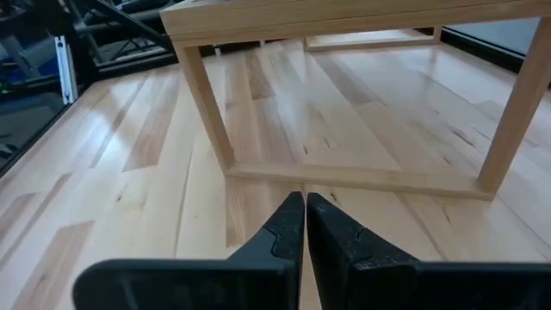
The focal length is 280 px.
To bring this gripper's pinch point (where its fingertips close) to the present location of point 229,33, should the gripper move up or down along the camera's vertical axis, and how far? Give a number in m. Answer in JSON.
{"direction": "up", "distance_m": 0.110}

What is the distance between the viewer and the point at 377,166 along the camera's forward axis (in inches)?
11.56

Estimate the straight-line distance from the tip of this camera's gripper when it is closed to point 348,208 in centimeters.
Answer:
15.8

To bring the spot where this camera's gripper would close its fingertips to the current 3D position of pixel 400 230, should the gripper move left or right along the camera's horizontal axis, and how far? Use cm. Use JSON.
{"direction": "right", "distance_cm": 9.0}

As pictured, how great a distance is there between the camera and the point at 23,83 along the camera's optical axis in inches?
27.34

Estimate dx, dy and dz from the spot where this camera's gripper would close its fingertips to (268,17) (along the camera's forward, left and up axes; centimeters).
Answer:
(8.2, 1.8, 11.4)

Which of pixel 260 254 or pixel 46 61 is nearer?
pixel 260 254

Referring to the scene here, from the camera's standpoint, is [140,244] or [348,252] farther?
[140,244]

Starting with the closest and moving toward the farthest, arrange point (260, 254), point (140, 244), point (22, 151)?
point (260, 254) → point (140, 244) → point (22, 151)

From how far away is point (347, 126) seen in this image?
360mm

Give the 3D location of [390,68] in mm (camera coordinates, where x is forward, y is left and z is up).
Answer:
(469, -188, 149)

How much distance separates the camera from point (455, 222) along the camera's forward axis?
22.8 cm

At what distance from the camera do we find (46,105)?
0.59 m

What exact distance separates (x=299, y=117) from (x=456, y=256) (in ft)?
0.83

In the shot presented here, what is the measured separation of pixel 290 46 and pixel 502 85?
421 millimetres

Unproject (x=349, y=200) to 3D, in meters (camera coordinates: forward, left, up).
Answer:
(0.263, -0.067, -0.042)

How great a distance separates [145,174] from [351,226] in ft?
1.09

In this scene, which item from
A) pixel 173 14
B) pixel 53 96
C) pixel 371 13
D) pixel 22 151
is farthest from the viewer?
pixel 53 96

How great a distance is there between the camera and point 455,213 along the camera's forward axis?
0.23m

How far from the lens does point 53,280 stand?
9.87 inches

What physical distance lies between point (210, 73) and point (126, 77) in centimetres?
24.7

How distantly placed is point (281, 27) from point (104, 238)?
26.4cm

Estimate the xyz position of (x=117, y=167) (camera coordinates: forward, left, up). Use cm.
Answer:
(37.4, 21.9, -1.6)

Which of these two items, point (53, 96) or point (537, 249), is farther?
point (53, 96)

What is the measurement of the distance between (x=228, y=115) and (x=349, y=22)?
0.937 feet

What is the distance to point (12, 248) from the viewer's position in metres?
0.29

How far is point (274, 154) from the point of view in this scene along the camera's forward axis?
33.9 cm
